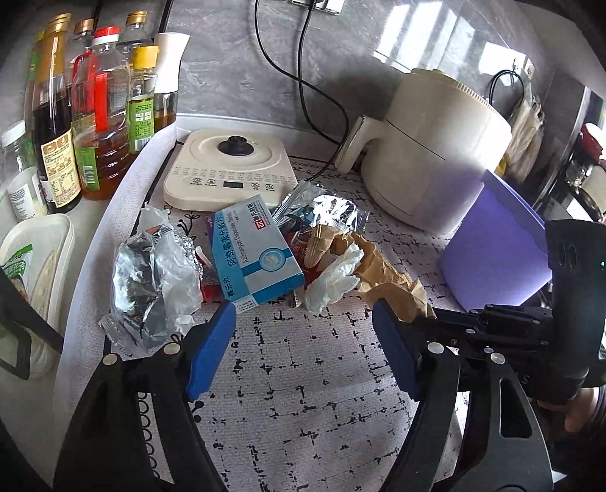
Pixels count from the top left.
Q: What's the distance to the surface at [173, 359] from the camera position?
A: Approximately 0.068 meters.
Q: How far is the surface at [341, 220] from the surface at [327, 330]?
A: Approximately 0.124 meters.
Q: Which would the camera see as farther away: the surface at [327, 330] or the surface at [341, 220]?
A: The surface at [341, 220].
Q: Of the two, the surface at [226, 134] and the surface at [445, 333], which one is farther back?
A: The surface at [226, 134].
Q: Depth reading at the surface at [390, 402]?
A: Approximately 0.156 meters.
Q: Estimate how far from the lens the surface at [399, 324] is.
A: Approximately 0.089 meters.
